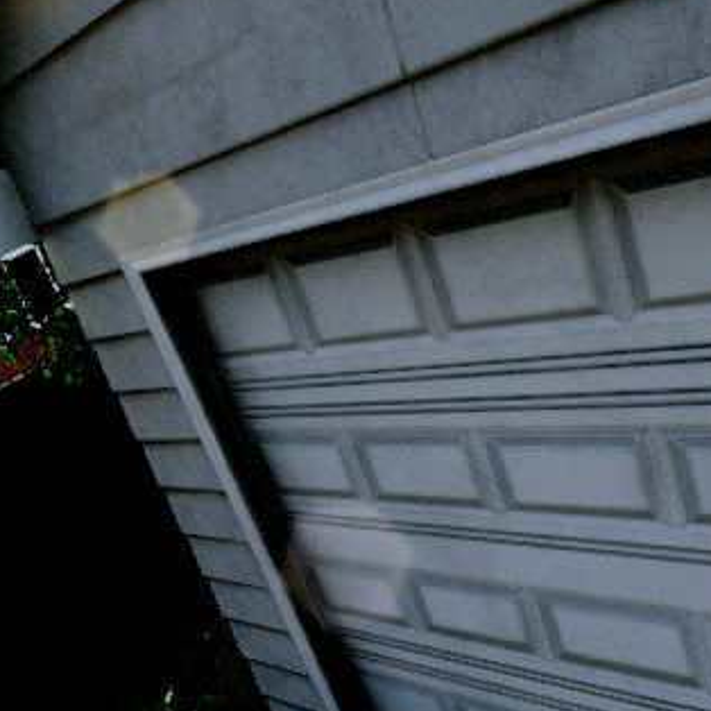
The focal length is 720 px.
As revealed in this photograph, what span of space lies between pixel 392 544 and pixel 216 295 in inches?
44.8

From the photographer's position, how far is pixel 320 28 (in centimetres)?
180

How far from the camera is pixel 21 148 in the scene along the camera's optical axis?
258 centimetres

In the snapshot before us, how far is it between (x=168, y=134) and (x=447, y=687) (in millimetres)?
2371

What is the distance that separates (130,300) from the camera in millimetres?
2654

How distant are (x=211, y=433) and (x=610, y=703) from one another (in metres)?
1.65

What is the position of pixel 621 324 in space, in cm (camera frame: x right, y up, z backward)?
(64, 7, -194)

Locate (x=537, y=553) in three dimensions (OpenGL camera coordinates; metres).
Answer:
(0.56, -0.64, -2.43)

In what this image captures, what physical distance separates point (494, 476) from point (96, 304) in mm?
1626

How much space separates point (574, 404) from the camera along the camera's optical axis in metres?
2.12

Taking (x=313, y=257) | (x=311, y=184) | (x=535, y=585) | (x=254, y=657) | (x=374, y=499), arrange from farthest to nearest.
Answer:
(x=254, y=657) > (x=374, y=499) > (x=535, y=585) > (x=313, y=257) > (x=311, y=184)

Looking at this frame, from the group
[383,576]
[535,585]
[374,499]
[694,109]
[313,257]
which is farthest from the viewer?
[383,576]

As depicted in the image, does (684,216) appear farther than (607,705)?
No

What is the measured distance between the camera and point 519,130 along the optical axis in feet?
5.56

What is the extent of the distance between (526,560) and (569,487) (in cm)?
36

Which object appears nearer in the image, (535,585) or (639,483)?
(639,483)

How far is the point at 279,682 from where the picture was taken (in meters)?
3.44

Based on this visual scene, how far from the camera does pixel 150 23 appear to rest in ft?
6.74

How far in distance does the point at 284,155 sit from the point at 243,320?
74 cm

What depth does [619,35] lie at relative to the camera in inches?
60.3

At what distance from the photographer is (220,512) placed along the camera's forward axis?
3.02 meters

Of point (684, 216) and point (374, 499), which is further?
point (374, 499)

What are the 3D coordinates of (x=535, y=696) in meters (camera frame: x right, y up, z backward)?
(0.63, -1.24, -2.76)
